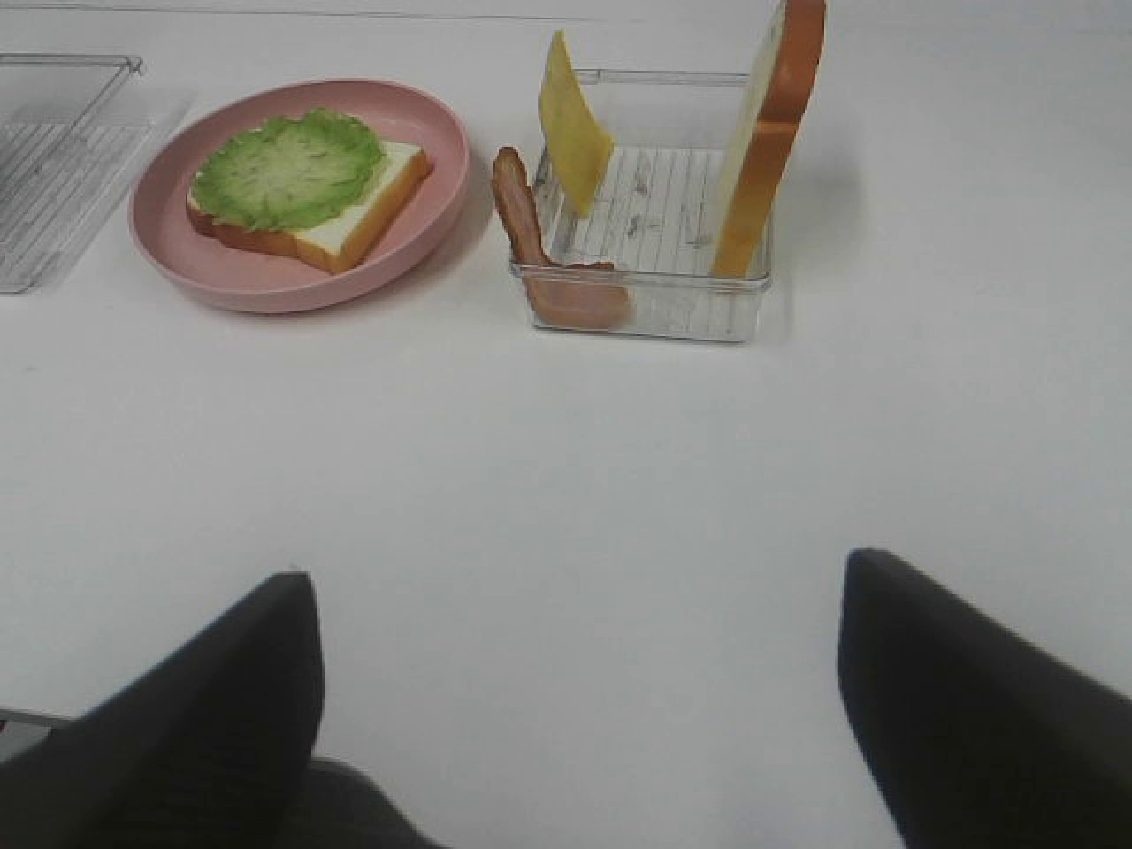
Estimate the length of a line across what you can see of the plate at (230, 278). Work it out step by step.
Physical size ≈ 19.9 cm
Edges: (133, 234), (468, 160)
Size in pixels = sqrt((468 - 133)^2 + (234 - 160)^2) = 343 px
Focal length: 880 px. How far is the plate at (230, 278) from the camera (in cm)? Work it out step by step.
Distance = focal length * physical size / size in pixels = 880 * 19.9 / 343 = 51.1 cm
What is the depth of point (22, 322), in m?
0.514
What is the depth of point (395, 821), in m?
0.326
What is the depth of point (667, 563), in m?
0.387
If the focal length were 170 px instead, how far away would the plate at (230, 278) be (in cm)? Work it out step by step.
Distance = focal length * physical size / size in pixels = 170 * 19.9 / 343 = 9.9 cm
